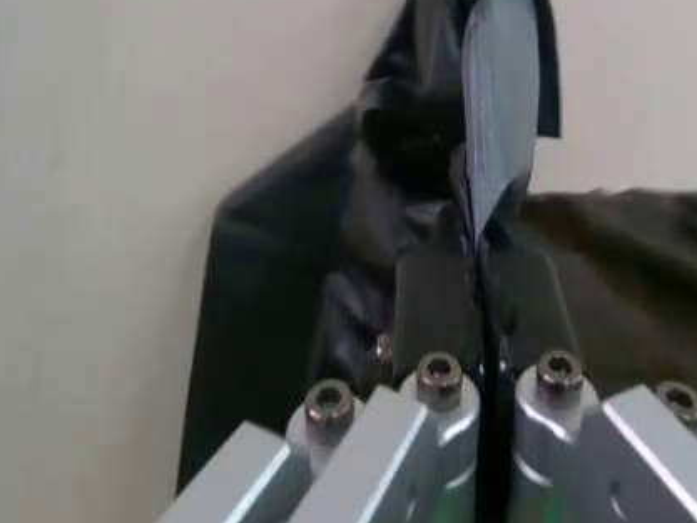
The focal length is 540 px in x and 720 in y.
depth to the spot at pixel <363, 29> (inches): 15.9
estimated depth of the spot at pixel <248, 32> (inches): 15.4
estimated depth of the spot at pixel <45, 498> (inches): 18.0
the spot at pixel <59, 27> or the spot at pixel <86, 395> in front: spot at pixel <59, 27>
measured distance the spot at pixel <656, 167> to the spot at pixel <45, 498> (inches): 22.4
distance between the spot at pixel <131, 390> and the spot at pixel <363, 29> (inches): 10.8
the spot at pixel <131, 390> depth (from camera) (inches): 17.6
the spot at pixel <656, 167> distance from lens (inches): 19.2
